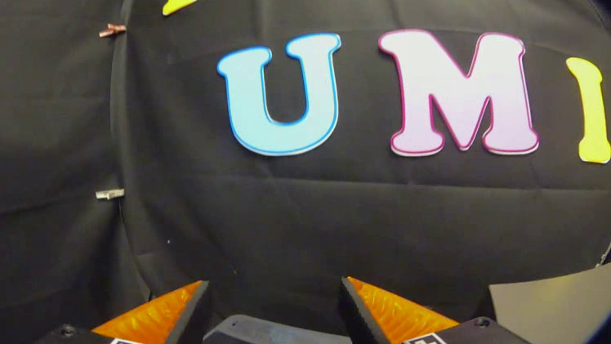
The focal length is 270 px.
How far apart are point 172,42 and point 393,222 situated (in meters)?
0.913

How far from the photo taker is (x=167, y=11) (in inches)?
28.08

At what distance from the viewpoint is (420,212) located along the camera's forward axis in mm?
565

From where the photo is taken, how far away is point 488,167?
0.496 metres

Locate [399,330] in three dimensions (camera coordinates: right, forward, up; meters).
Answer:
(0.041, 0.086, -0.073)

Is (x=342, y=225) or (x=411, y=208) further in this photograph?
(x=342, y=225)

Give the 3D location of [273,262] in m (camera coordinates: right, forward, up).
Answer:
(-0.087, 0.717, -0.295)

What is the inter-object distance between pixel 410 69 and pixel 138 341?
0.638m

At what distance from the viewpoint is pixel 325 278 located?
2.193 ft

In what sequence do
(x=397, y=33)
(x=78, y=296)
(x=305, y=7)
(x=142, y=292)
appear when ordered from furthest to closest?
(x=142, y=292) → (x=78, y=296) → (x=305, y=7) → (x=397, y=33)

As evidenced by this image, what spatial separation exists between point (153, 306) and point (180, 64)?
0.845 meters

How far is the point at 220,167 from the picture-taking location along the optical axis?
0.729 m

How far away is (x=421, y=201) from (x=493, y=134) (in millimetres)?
244

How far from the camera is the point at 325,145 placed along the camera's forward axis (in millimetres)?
620

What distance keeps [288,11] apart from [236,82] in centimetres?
26.9

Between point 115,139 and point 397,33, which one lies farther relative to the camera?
point 115,139

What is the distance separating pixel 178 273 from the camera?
0.870 m

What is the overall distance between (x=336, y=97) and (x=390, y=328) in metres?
0.570

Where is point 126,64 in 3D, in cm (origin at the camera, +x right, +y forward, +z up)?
(-70.0, 81.1, 50.7)

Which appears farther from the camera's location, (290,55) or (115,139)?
(115,139)

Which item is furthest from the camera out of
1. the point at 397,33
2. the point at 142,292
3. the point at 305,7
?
the point at 142,292

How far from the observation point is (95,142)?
30.24 inches

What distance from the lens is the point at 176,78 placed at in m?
0.736
